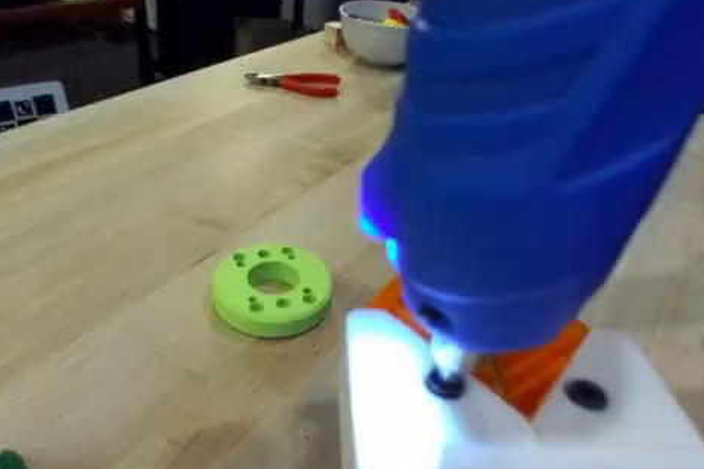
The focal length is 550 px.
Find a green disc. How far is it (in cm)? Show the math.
Position in the image: (272, 278)
Edges: (213, 291), (331, 291)
Span in the image = 331 − 213 = 118 px
True span ≈ 8.5 cm
Distance from the camera = focal length × true span / span in the image = 550 × 8.5 / 118 = 39.6 cm
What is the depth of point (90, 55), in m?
3.40
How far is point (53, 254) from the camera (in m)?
0.44
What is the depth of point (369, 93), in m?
0.78
